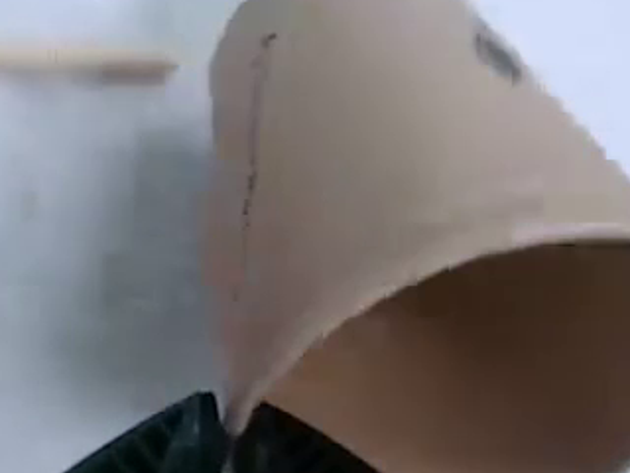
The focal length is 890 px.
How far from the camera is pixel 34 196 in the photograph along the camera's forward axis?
187 mm

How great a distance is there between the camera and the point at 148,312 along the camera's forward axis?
0.189 m

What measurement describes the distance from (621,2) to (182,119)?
0.118m

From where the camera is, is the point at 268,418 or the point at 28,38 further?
the point at 28,38

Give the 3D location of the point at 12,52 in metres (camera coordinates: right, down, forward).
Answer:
(-0.064, -0.039, 0.191)

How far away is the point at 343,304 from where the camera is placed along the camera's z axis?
111 mm

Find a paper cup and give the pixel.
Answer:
(457, 221)

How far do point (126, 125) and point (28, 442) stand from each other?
2.79 inches

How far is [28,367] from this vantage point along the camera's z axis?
180 millimetres

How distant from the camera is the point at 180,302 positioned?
191 millimetres

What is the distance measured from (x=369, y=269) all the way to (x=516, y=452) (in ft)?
0.226

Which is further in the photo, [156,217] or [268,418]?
[156,217]

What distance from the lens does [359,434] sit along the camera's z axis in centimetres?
17.1

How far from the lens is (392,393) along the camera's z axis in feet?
0.583

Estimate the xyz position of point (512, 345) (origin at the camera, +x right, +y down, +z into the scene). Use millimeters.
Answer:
(38, 21, 171)

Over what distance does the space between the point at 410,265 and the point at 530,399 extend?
0.229ft

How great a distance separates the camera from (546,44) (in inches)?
8.96

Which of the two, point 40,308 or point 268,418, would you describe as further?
point 40,308
